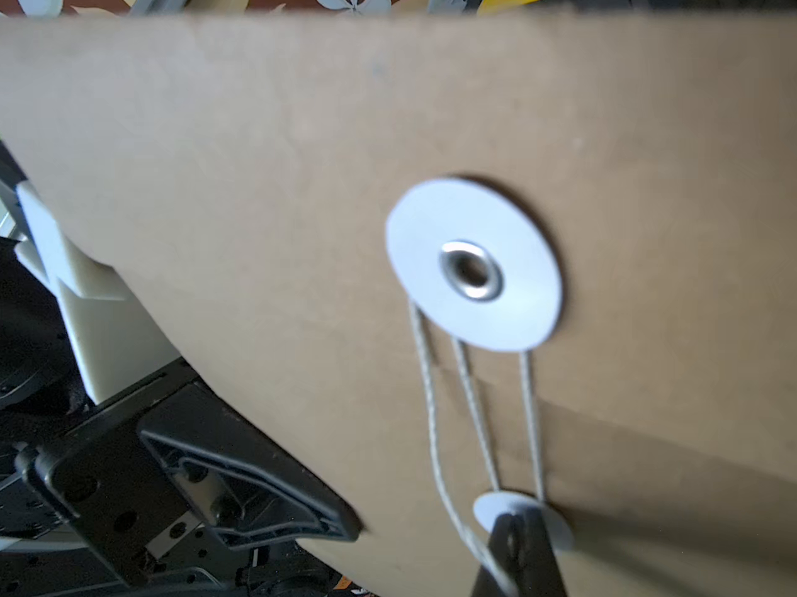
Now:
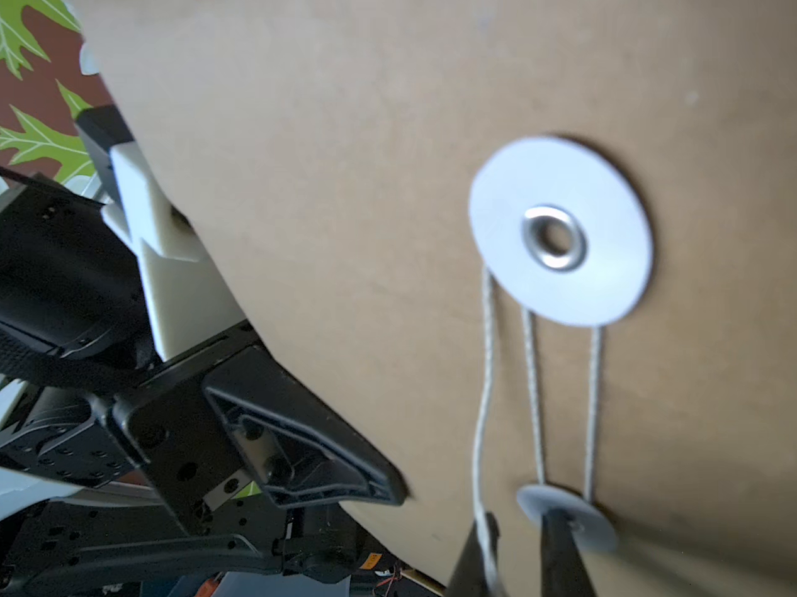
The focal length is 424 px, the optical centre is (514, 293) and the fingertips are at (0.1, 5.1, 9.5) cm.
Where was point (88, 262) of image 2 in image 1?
[3, 304]
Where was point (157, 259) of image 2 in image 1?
[76, 300]
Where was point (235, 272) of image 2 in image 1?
[160, 311]
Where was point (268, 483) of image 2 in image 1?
[217, 525]
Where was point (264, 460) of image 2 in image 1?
[211, 502]
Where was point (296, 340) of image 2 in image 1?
[230, 378]
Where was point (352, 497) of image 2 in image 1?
[306, 535]
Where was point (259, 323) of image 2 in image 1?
[193, 361]
